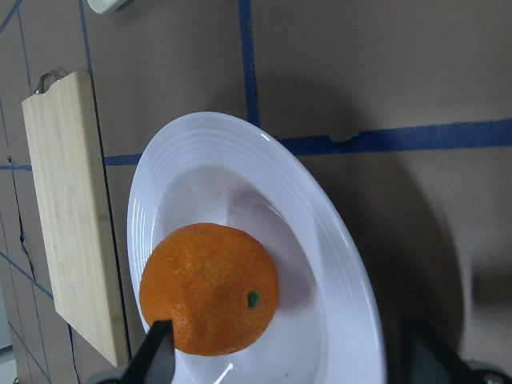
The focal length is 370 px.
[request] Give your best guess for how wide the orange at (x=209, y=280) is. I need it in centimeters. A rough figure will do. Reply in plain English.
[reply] Somewhere near 8 centimeters.
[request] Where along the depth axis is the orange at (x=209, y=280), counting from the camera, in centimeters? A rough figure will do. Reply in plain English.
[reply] Estimated at 18 centimeters.
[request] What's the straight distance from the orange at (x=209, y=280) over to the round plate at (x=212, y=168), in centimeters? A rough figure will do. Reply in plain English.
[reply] Somewhere around 7 centimeters.
